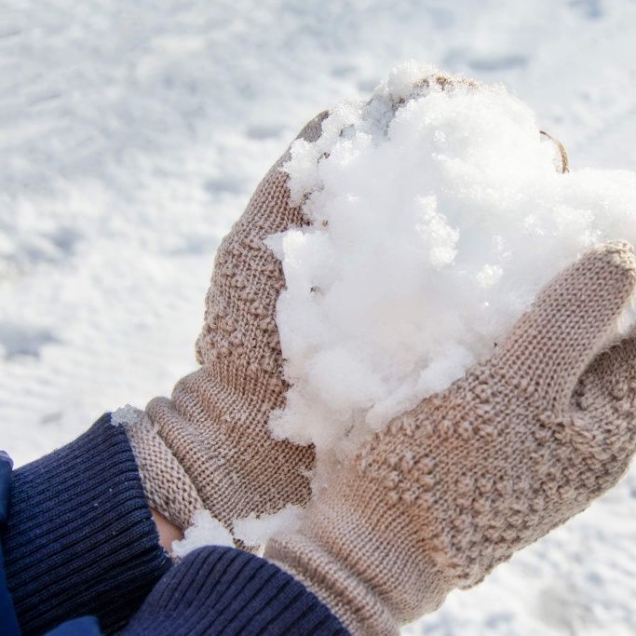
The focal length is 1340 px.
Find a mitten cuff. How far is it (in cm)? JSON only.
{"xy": [162, 470], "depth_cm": 60.4}
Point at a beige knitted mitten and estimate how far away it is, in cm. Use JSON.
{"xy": [232, 385], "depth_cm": 63.5}
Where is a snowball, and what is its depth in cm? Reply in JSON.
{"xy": [424, 249], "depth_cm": 60.4}
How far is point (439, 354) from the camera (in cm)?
60.1
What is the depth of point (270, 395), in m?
0.63
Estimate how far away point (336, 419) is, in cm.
62.8
